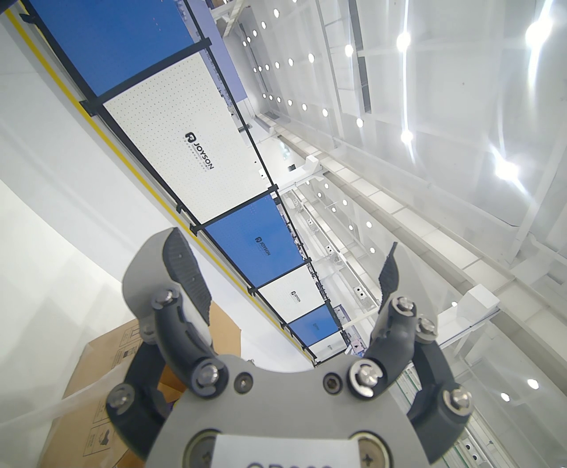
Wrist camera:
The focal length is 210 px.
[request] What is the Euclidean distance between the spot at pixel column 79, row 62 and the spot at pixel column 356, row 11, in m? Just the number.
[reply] 11.26
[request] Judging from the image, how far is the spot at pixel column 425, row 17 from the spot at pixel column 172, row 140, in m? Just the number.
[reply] 9.12
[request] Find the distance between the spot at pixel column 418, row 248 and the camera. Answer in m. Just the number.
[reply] 9.36
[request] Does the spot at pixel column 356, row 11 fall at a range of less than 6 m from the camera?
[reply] no
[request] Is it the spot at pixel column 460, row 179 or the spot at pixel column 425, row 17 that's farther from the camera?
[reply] spot at pixel column 460, row 179
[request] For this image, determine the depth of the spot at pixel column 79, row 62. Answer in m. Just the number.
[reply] 1.49
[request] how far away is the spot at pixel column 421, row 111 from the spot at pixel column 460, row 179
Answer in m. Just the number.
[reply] 3.05
